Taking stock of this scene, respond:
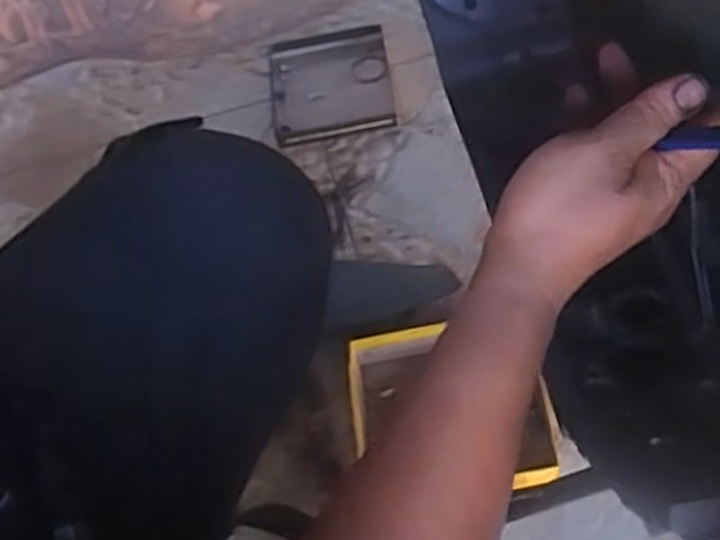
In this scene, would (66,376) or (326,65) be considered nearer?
(66,376)

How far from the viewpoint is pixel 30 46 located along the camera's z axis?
37.5cm

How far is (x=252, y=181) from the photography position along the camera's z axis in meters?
0.497

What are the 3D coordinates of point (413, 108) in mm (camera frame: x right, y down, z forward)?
(67, -192, 1074)

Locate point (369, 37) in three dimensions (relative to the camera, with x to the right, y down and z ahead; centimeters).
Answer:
(1.5, -29.0, 113.4)

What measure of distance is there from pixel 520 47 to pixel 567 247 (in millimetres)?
313

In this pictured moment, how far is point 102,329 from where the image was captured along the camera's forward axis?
0.483m

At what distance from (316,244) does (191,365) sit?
9.0 centimetres

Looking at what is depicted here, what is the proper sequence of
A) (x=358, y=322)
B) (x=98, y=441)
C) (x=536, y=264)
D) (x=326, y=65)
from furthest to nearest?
(x=326, y=65) → (x=358, y=322) → (x=98, y=441) → (x=536, y=264)

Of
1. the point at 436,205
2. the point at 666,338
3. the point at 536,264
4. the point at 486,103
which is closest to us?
the point at 536,264

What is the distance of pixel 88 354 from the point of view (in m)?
0.480

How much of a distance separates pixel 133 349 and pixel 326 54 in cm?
73.1

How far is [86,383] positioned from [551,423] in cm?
46.3

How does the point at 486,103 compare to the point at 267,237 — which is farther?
the point at 486,103

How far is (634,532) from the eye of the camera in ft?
2.528

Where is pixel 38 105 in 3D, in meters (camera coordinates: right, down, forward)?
(-0.390, -0.205, 1.190)

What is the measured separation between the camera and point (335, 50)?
114.0 centimetres

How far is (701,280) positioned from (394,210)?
506 millimetres

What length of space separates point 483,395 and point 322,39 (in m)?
0.838

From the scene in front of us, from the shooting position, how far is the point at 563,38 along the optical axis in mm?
658

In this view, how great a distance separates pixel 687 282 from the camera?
52.7cm

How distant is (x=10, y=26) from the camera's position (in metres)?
0.362

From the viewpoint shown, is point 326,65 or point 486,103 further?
point 326,65
